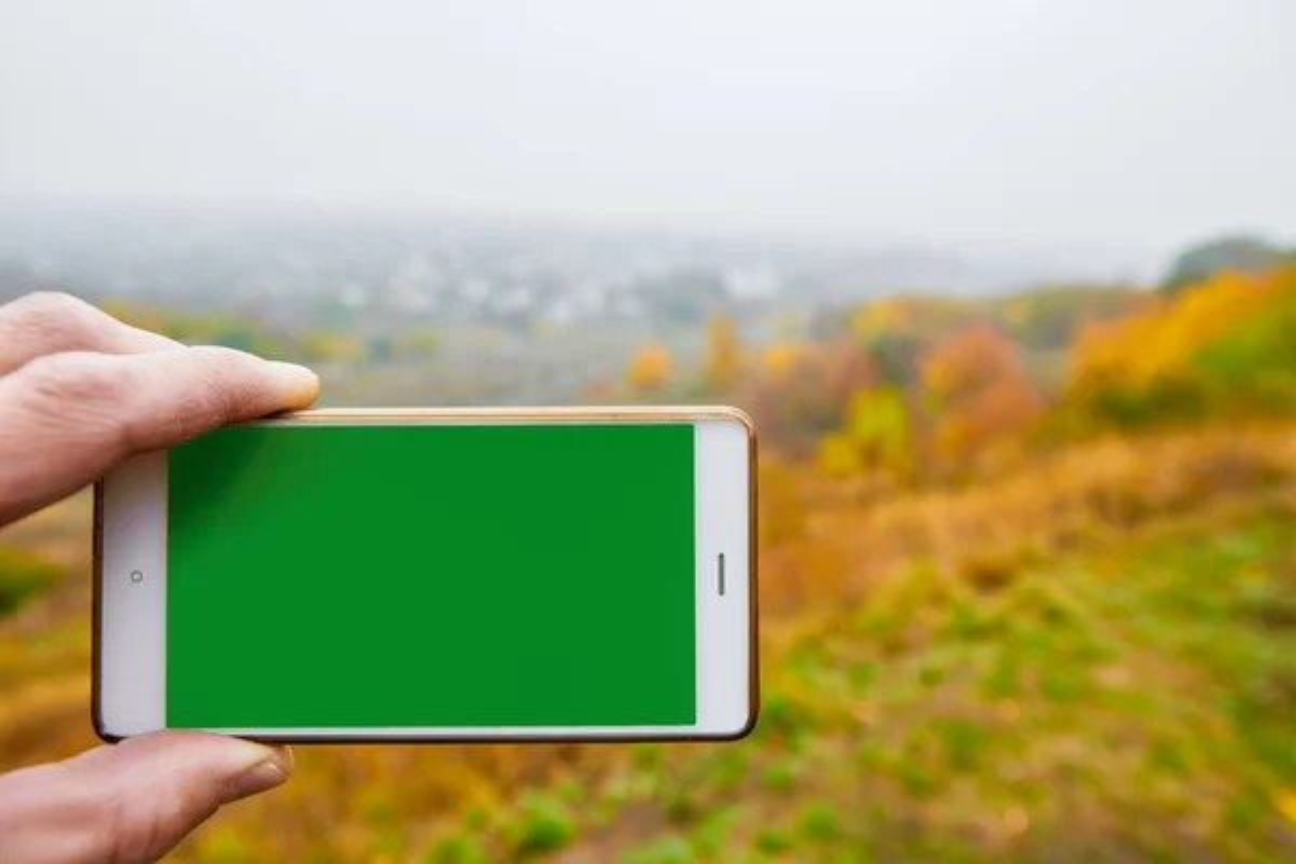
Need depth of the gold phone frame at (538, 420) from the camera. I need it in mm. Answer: 318 mm.
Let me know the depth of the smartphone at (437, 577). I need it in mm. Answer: I'd say 321 mm.
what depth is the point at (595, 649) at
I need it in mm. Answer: Roughly 320 mm.
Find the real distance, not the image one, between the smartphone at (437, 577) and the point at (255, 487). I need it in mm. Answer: Best guess: 43 mm.
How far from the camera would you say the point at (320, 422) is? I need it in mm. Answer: Somewhere near 316 mm.
